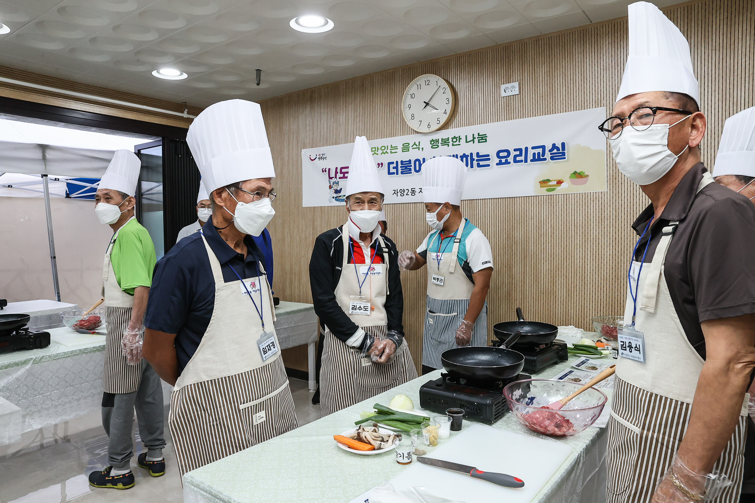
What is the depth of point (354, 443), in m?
1.416
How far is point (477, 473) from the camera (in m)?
1.235
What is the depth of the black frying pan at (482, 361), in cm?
186.2
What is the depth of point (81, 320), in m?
3.438
